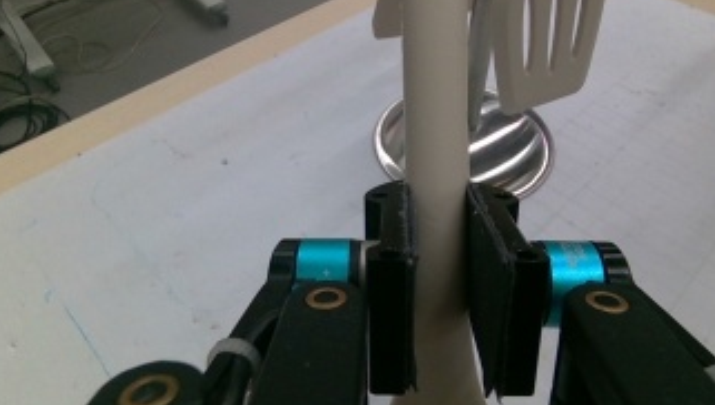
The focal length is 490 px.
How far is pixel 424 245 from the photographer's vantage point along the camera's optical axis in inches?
3.59

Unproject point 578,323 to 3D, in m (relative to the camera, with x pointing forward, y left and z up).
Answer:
(0.062, -0.029, -0.016)

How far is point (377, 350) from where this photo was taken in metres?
0.075

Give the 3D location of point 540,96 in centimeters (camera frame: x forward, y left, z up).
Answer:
(28.1, -10.9, 6.3)

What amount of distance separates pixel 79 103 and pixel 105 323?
4.664 ft

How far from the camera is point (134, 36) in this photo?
1.724 m

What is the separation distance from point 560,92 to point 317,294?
264 millimetres

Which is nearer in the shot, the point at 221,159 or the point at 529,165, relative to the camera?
the point at 529,165

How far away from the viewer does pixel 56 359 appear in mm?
300

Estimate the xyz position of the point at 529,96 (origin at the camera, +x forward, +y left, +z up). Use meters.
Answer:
(0.277, -0.101, 0.062)

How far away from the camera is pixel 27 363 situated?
29.9cm

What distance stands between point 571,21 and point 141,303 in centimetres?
31.2

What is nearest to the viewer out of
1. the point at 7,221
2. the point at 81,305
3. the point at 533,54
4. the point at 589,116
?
the point at 533,54

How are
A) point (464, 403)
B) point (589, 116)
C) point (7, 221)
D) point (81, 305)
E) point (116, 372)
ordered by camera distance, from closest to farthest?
point (464, 403) → point (116, 372) → point (81, 305) → point (7, 221) → point (589, 116)

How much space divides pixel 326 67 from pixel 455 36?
1.304ft

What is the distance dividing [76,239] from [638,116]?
1.517ft

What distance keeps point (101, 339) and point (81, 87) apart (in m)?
1.493

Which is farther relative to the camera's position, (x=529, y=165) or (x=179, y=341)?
(x=529, y=165)

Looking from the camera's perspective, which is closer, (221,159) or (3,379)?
(3,379)

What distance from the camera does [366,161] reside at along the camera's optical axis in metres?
0.391

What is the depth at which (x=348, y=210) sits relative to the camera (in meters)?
0.360

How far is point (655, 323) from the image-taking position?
0.194 ft

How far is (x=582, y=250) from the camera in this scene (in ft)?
0.242
